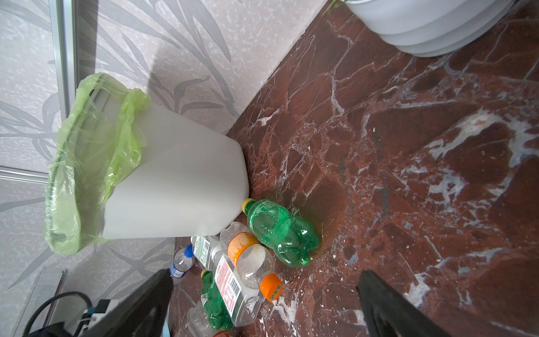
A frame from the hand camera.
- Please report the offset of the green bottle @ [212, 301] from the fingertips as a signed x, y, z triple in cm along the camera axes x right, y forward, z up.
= [-10.2, 29.4, -20.1]
